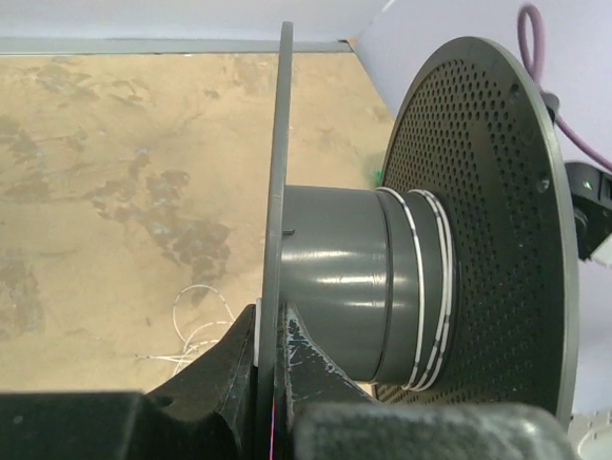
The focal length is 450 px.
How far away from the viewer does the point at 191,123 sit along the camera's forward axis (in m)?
0.60

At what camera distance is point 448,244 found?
0.524ft

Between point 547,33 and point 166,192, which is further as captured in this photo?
point 547,33

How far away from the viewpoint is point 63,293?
42.4 centimetres

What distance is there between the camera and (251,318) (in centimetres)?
12.2

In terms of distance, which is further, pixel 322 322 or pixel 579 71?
pixel 579 71

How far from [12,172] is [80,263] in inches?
4.44

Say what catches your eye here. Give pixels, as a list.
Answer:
- pale cable [420,283]

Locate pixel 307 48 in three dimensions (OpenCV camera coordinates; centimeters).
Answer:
(0.1, -33.9, 84.7)

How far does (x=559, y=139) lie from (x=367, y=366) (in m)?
0.75

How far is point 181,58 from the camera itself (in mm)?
641

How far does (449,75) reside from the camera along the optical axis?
176mm

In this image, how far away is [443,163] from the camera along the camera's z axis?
0.17 m

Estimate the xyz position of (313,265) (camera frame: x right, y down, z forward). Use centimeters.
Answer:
(0.2, 1.2, 15.6)

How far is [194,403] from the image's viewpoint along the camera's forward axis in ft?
0.23

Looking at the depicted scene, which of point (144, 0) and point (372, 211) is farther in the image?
point (144, 0)

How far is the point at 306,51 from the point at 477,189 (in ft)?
2.50

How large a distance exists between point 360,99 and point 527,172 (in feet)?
2.59
